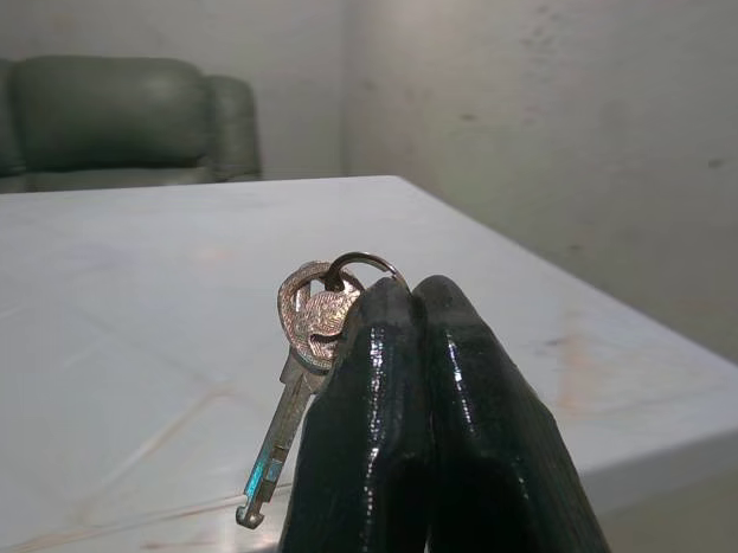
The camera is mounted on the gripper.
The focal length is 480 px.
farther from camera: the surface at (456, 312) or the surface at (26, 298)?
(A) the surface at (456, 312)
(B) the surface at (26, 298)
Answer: (B) the surface at (26, 298)
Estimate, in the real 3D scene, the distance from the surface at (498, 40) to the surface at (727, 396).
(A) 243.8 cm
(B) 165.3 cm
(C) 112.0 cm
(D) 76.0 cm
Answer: (D) 76.0 cm
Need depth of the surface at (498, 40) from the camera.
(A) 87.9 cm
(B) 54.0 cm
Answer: (A) 87.9 cm
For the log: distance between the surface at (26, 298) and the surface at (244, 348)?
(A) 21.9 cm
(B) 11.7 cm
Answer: (A) 21.9 cm
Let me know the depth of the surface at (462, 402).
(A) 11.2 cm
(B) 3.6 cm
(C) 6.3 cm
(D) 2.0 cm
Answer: (C) 6.3 cm
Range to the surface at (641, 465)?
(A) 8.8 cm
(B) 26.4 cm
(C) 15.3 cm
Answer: (B) 26.4 cm
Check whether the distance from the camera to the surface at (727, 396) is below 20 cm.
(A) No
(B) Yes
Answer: (A) No
